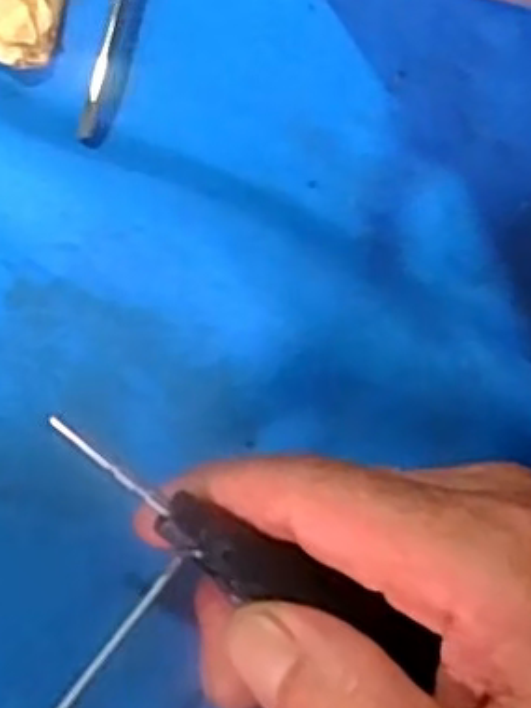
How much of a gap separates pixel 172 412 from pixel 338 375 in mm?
46

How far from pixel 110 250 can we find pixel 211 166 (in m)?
0.04

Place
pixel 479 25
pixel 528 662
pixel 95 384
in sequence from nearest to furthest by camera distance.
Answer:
pixel 528 662
pixel 95 384
pixel 479 25

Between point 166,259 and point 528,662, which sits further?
point 166,259

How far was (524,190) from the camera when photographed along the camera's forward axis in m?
0.33

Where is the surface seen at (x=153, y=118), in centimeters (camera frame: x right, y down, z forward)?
(-3.2, -6.7, 31.4)

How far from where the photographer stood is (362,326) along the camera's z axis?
0.31 meters

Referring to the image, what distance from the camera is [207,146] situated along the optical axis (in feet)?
1.03

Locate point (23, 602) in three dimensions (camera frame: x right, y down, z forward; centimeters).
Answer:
(-6.1, 6.3, 28.3)

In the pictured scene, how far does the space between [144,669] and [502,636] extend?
9.7cm

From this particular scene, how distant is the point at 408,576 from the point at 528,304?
0.11 m

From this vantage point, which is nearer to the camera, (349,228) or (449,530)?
(449,530)

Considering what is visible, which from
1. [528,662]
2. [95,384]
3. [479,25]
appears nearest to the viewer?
[528,662]

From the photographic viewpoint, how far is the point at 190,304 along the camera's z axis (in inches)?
11.97

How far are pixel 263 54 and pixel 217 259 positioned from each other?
0.07 m

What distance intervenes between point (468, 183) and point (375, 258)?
0.123ft

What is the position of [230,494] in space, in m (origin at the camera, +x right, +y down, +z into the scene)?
(-0.008, 0.031, 0.251)

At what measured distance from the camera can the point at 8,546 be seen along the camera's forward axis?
0.29 meters

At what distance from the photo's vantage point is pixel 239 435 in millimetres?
301

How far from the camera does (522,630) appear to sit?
224 millimetres

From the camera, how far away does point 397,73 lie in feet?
1.08

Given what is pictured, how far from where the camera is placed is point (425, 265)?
314mm
